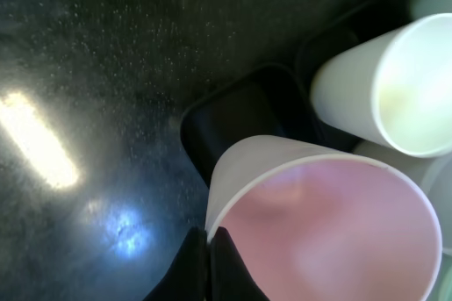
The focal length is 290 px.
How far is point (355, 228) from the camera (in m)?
0.11
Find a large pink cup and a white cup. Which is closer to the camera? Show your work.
Large pink cup: pixel (327, 218), depth ~ 12.3 cm
White cup: pixel (396, 88), depth ~ 16.1 cm
Compare the depths: 12.3 < 16.1
Closer to the camera: large pink cup
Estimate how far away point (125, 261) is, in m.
0.23
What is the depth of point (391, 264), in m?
0.09
